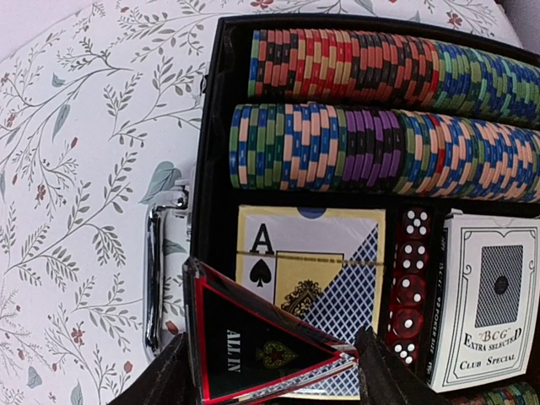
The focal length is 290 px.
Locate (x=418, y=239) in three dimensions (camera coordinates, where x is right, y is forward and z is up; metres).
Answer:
(0.069, 0.122, -0.018)

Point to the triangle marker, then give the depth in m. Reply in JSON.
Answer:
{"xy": [253, 342], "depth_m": 0.089}

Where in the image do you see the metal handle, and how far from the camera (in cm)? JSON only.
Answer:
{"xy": [154, 278], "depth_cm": 14.9}

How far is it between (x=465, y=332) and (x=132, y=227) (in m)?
0.192

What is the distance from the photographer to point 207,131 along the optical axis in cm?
12.6

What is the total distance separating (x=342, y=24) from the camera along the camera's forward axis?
0.125 metres

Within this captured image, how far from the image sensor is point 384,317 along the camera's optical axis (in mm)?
118

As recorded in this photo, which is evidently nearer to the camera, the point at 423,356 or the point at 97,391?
the point at 423,356

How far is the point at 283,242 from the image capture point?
122 millimetres

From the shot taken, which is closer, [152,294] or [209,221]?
[209,221]

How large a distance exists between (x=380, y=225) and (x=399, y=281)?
2.9 centimetres

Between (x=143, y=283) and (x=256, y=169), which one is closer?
(x=256, y=169)

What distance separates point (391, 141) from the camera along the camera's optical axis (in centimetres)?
10.5

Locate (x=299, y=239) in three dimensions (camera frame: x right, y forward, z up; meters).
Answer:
(0.012, 0.121, -0.016)

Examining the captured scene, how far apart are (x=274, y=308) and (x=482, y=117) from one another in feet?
0.446

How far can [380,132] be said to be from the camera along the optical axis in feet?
0.347

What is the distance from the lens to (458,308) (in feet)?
0.356

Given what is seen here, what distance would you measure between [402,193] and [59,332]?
24.6cm

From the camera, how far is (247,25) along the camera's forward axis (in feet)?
0.433
